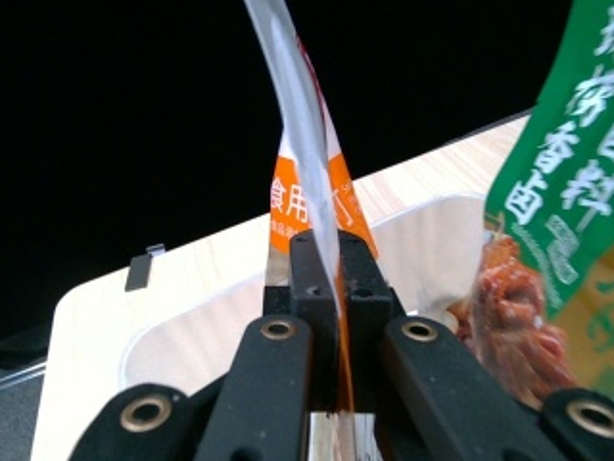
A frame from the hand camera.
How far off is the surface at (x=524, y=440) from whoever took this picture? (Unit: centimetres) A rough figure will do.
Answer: About 5 centimetres.
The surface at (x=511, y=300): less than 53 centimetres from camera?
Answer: Yes.
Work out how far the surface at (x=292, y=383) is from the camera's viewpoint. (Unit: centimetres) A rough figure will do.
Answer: About 6 centimetres.
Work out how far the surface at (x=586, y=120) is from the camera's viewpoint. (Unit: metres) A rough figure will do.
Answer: About 0.19 metres.
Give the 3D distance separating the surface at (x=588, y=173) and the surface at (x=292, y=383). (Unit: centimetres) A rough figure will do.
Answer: About 18 centimetres.
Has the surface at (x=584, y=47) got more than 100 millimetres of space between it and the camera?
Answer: Yes.
